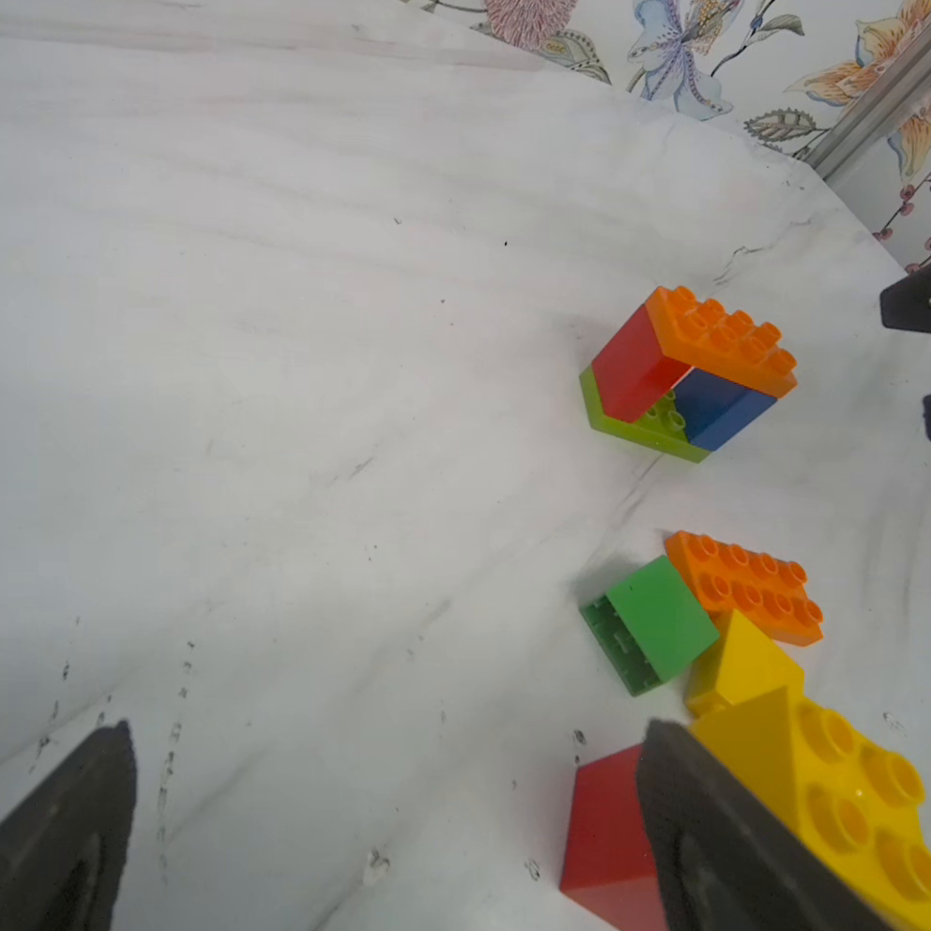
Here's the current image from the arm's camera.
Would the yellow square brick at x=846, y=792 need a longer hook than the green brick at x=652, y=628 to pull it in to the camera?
no
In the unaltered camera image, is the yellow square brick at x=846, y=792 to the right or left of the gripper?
right
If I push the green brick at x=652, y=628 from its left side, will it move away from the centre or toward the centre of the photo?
away from the centre
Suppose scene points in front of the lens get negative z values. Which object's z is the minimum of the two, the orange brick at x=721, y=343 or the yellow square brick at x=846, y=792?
the orange brick
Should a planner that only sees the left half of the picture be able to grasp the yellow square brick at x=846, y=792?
no
